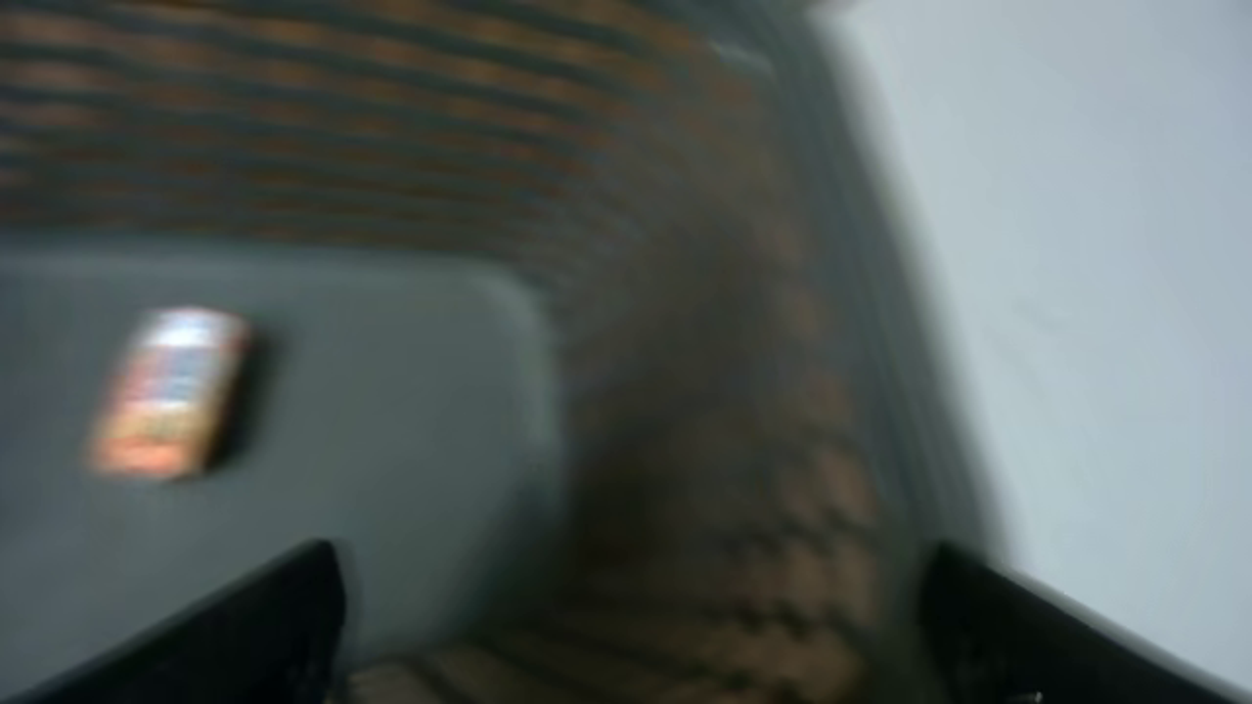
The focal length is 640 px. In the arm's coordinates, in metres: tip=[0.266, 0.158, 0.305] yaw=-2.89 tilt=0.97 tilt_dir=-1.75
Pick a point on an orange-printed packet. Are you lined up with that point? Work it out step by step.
Orange-printed packet: pixel (177, 378)
Where the gripper would land if lowered straight down: (333, 601)
Error right in the image ≈ -0.092 m
Error up in the image ≈ 0.103 m
Image right, in the arm's axes = (cos(yaw), sin(yaw)) = (cos(-2.89), sin(-2.89)) = (-0.969, -0.249)
Image up, in the arm's axes = (-sin(yaw), cos(yaw)) = (0.249, -0.969)
Move = error right · image right + error up · image up = -0.092 · (-0.969, -0.249) + 0.103 · (0.249, -0.969) = (0.115, -0.077) m
Target = tip + move = (0.266, 0.158) + (0.115, -0.077) = (0.381, 0.081) m
Length of the move = √(0.115² + (-0.077)²) = 0.138 m
Lined up (within 0.02 m)? 0.138 ≥ 0.02, so no
